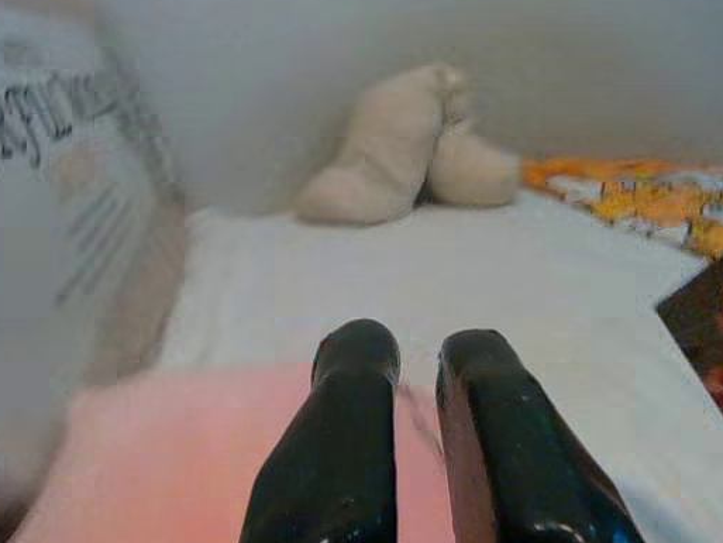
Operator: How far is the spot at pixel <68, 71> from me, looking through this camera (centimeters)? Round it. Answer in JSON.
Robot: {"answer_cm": 72}
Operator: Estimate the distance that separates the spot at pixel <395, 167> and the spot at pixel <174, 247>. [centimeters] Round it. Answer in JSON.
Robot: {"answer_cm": 45}
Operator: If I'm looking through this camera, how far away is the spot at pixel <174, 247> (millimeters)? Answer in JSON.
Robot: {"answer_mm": 952}
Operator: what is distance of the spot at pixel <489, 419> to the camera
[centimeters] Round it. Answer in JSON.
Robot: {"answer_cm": 7}
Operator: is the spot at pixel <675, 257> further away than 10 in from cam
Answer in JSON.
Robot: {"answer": true}
